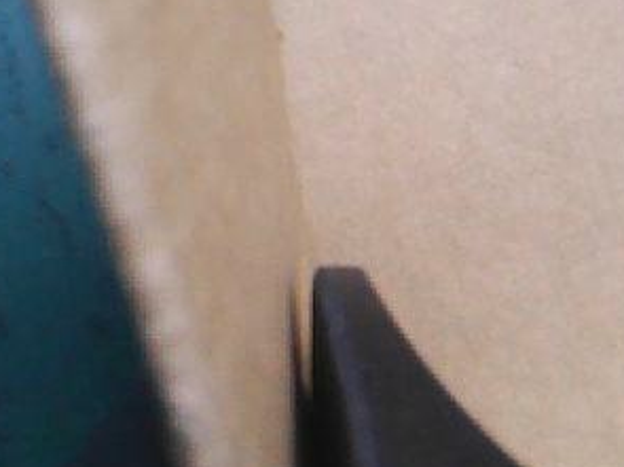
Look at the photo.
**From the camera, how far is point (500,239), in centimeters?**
approx. 19.6 centimeters

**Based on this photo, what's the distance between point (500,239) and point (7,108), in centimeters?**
approx. 9.4 centimeters

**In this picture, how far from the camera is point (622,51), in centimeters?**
approx. 19.3 centimeters

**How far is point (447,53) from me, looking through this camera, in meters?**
approx. 0.191 meters

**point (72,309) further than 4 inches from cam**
yep

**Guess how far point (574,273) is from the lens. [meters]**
approx. 0.199 meters

